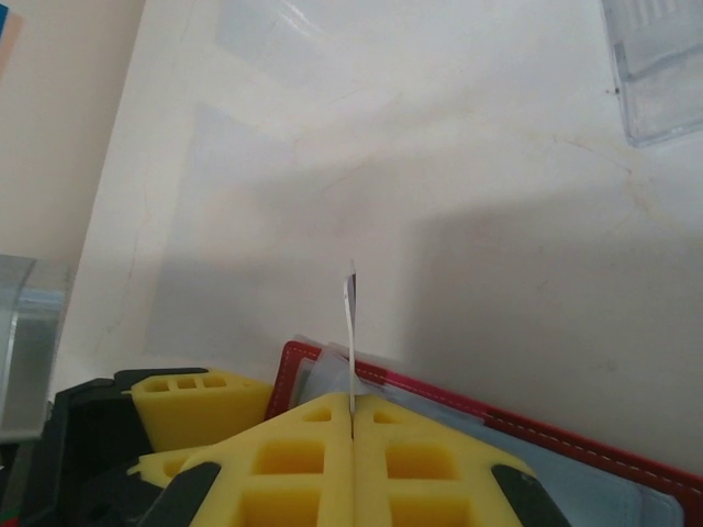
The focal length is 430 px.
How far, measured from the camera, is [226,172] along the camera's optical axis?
291 mm

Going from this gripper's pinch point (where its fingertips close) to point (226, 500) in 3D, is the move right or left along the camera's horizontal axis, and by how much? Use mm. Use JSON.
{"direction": "left", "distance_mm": 17}

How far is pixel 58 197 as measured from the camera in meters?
0.564

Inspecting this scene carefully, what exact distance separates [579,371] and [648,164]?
5.8 cm

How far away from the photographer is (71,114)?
0.571m

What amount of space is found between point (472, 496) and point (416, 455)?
0.050ft

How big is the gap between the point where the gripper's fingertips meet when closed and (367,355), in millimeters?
75

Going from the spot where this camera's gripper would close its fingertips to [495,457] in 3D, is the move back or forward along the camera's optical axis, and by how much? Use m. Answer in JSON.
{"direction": "back", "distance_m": 0.028}

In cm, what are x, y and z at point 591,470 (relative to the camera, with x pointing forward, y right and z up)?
(10.6, 6.0, -5.1)

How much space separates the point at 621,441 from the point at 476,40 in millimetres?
143

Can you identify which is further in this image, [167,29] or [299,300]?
[167,29]

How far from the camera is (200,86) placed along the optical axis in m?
0.364

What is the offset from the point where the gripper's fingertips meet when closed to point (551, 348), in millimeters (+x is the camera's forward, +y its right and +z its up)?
(27, 56, 10)

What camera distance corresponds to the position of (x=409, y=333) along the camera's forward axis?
0.516ft

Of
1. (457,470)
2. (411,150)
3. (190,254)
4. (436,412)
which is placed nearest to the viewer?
(457,470)

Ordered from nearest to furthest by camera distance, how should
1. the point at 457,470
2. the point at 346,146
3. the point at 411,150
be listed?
the point at 457,470
the point at 411,150
the point at 346,146

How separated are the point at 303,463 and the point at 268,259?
0.168 metres

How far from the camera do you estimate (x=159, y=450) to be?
0.571ft

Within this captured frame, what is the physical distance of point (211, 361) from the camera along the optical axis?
253 mm

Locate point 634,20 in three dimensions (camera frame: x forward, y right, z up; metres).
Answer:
(0.124, 0.082, 0.070)

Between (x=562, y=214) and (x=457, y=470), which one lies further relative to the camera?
(x=562, y=214)

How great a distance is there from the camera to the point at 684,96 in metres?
0.111

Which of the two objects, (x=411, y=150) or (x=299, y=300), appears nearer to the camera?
(x=411, y=150)

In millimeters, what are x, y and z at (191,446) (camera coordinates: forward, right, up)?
(180, -66, -77)

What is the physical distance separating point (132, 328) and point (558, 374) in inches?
13.40

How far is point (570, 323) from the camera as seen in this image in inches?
4.69

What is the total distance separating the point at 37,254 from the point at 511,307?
0.616 meters
